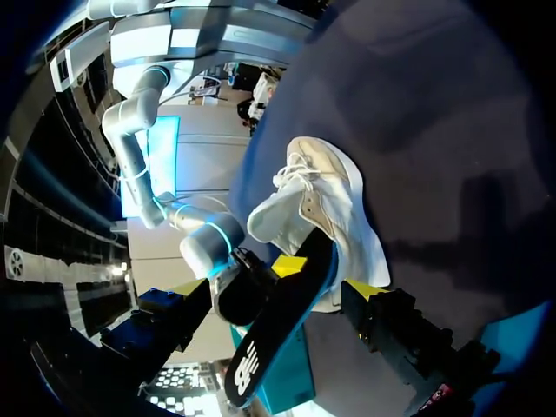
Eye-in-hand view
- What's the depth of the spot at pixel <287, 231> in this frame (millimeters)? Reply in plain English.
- In this image, the depth of the spot at pixel <287, 231> is roughly 253 mm.
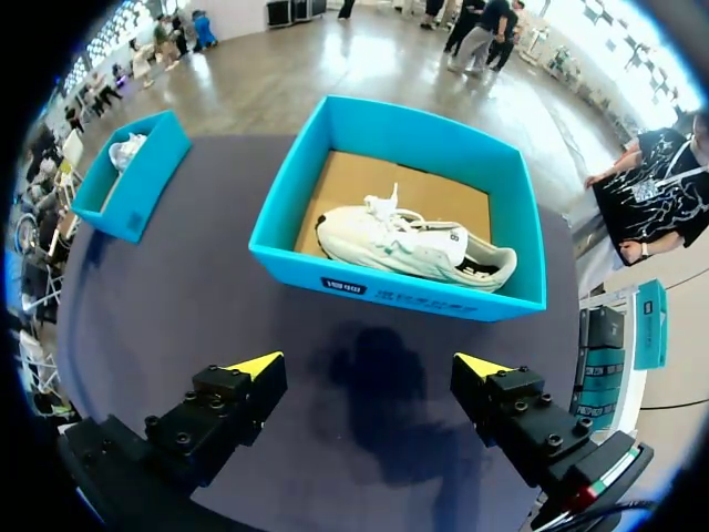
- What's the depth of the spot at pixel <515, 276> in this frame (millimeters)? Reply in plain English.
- In this image, the depth of the spot at pixel <515, 276> is roughly 325 mm.
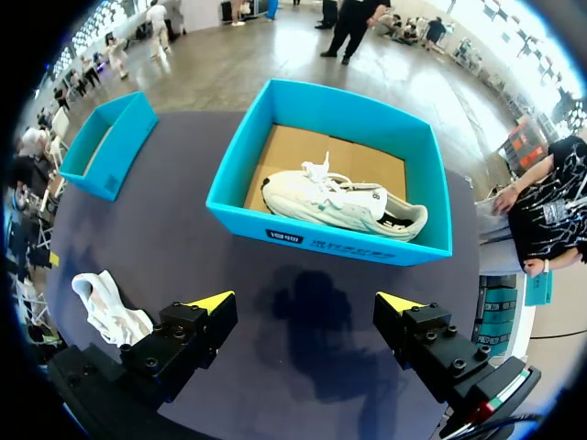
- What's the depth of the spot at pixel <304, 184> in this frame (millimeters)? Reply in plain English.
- In this image, the depth of the spot at pixel <304, 184> is roughly 312 mm.
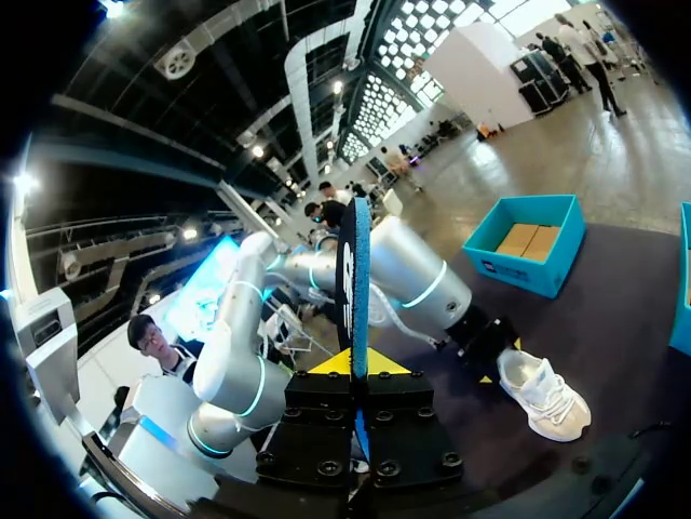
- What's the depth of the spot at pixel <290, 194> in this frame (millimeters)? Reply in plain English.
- In this image, the depth of the spot at pixel <290, 194> is roughly 7356 mm.
